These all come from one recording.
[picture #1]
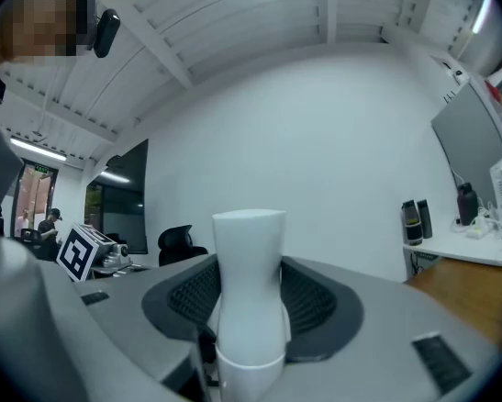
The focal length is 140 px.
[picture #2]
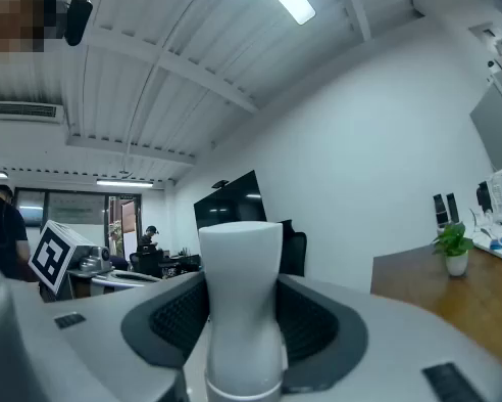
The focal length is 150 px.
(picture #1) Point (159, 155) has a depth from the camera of 119.8 centimeters.
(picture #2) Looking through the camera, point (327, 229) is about 136.7 centimeters away.
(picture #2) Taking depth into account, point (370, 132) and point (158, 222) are 448.6 centimeters apart.
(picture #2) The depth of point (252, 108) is 191.0 centimeters.
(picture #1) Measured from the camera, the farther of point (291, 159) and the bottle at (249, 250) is point (291, 159).
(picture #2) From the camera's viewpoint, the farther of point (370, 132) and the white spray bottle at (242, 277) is point (370, 132).
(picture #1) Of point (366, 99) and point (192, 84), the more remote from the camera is point (192, 84).
